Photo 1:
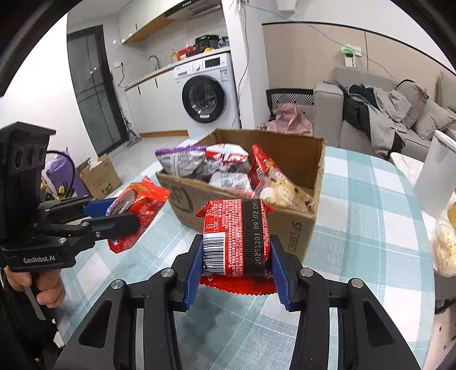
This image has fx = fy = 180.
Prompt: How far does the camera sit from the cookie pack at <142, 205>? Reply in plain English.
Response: Maybe 139mm.

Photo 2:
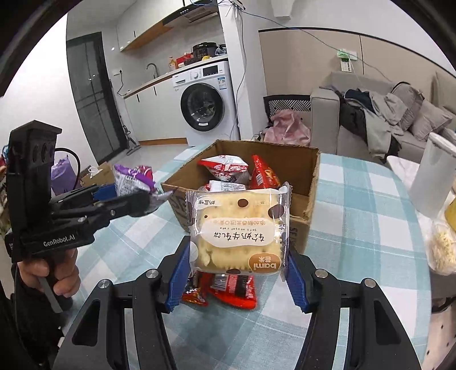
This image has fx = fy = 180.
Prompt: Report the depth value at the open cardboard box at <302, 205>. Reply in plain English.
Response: About 289mm from the camera.

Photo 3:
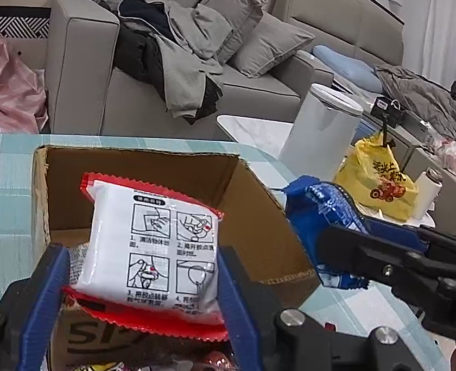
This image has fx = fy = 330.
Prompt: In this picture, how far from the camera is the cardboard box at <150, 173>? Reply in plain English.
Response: About 304mm.

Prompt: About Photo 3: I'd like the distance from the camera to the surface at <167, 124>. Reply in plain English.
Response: Its depth is about 1307mm.

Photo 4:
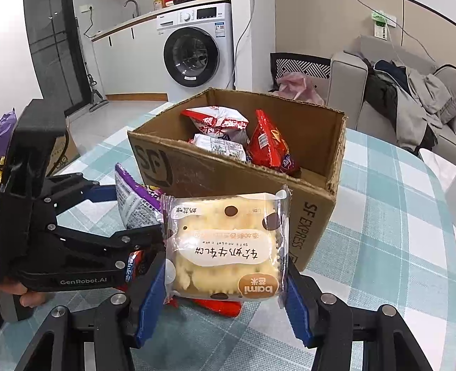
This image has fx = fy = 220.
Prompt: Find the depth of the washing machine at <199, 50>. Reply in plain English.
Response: Estimated at 1394mm.

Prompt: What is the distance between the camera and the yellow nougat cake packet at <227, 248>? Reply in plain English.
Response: Estimated at 105mm.

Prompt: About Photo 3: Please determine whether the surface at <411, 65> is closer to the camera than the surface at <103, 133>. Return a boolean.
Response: False

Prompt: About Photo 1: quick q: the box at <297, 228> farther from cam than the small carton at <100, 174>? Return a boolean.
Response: False

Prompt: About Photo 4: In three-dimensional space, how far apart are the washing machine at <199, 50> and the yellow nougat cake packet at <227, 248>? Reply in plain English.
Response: Estimated: 1678mm.

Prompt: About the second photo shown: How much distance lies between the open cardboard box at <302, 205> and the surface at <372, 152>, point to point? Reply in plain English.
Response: I get 954mm.

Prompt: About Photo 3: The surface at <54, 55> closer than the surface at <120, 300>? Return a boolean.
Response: False

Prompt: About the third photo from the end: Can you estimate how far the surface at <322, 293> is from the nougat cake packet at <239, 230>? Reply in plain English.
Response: Roughly 62mm.

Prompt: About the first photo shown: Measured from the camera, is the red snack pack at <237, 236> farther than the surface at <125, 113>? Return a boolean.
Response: False

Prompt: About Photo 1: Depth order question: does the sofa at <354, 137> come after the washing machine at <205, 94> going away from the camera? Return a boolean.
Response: False

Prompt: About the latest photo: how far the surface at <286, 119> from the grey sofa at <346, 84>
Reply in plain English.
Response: It's about 904mm.

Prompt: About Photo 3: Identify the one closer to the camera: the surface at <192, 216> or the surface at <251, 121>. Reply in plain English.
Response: The nearer one is the surface at <192, 216>.

